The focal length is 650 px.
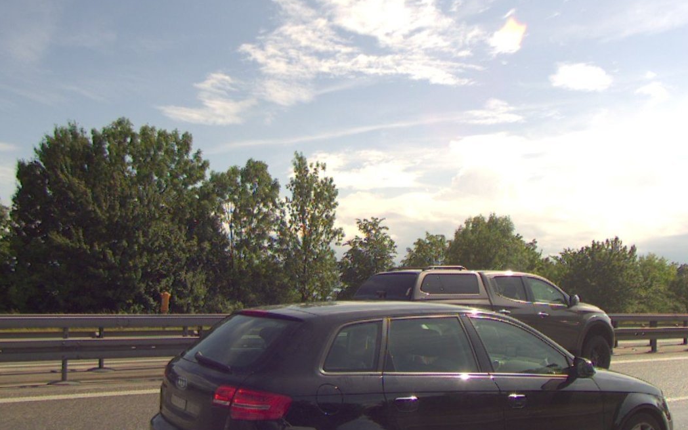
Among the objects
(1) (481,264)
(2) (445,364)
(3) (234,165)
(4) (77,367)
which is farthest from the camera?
(1) (481,264)

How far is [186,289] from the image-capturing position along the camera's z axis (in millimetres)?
35312

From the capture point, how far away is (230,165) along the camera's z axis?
4337 centimetres

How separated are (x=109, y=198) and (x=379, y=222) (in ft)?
94.2

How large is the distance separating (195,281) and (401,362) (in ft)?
109

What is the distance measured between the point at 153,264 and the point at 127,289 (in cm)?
192

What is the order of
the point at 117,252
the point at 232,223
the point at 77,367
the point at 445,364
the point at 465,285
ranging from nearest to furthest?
the point at 445,364 → the point at 465,285 → the point at 77,367 → the point at 117,252 → the point at 232,223

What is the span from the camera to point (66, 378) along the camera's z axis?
30.9 ft

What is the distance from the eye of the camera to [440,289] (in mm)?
10064

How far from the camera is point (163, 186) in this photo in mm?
40591

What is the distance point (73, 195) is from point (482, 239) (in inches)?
1210

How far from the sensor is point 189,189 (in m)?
40.0

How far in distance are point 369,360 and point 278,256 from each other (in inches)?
1634

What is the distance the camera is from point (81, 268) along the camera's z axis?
3338cm

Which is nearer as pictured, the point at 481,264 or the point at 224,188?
the point at 224,188

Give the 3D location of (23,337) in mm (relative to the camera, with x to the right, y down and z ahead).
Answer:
(-5867, 2124, 11271)

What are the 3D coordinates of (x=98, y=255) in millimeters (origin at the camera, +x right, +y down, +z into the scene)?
(-12982, 2029, 33285)

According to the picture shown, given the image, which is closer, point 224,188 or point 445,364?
point 445,364

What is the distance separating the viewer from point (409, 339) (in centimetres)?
419

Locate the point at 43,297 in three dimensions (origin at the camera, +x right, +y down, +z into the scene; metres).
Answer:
(-15.40, 3.99, 31.87)

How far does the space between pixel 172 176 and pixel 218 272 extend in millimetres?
8096

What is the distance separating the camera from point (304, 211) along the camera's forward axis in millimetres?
46219

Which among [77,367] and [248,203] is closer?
[77,367]
